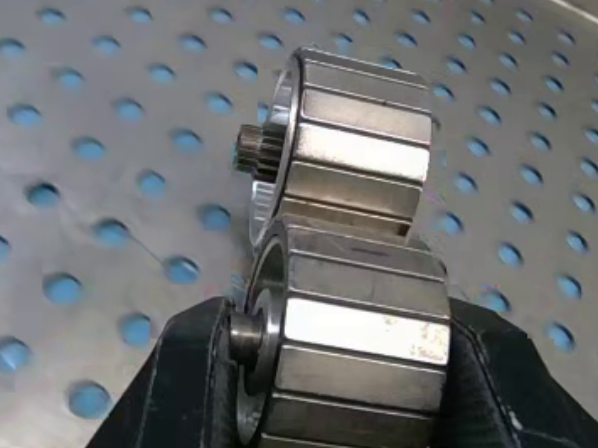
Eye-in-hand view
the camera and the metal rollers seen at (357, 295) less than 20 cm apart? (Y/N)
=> Y
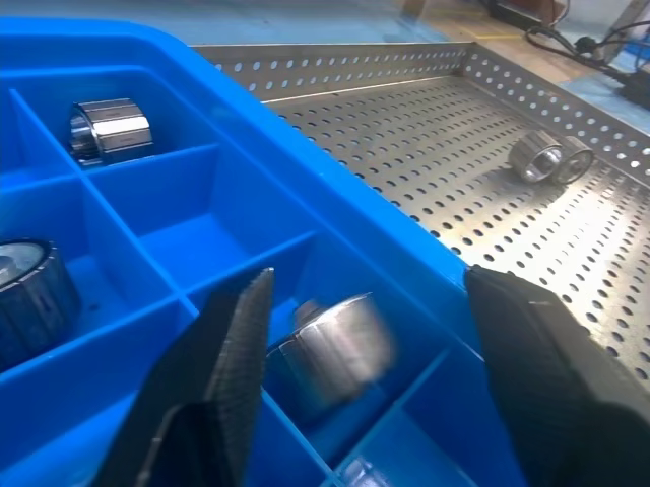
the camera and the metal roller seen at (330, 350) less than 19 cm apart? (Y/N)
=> Y
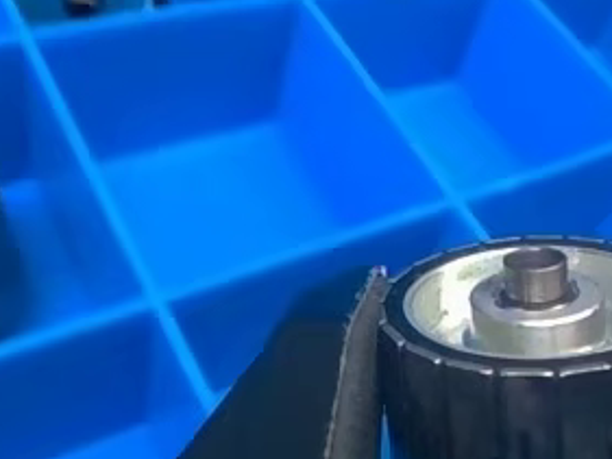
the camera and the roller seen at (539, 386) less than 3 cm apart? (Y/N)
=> N
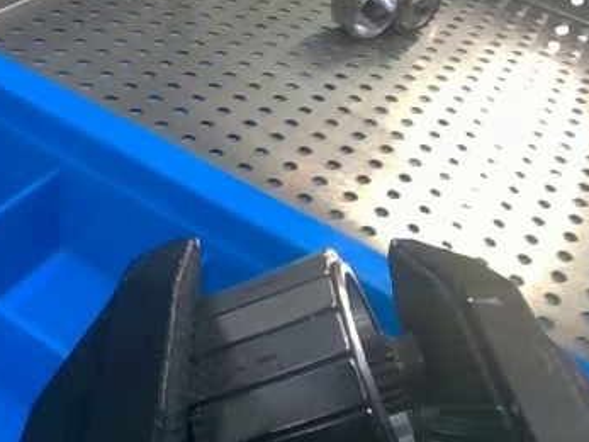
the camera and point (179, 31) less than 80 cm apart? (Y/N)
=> Y
